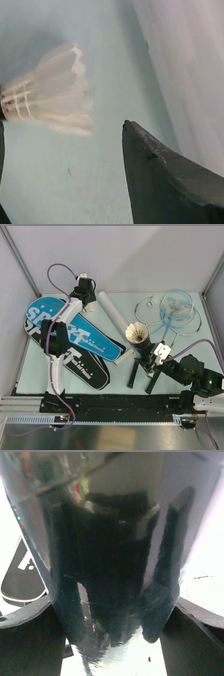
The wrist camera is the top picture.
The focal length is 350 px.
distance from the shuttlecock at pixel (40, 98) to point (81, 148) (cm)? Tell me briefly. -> The distance is about 5.1 cm.
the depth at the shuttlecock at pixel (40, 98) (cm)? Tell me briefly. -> Roughly 25.2 cm from the viewpoint.
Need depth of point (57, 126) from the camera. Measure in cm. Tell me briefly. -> Depth: 26.1 cm.
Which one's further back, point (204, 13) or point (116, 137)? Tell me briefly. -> It's point (116, 137).
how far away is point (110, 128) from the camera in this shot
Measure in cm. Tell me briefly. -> 27.9 cm from the camera.
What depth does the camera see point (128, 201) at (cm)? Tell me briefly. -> Maybe 28.2 cm.
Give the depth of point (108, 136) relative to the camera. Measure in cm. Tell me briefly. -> It's 27.9 cm away.
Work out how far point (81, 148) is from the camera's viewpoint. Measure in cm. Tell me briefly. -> Looks like 27.3 cm.
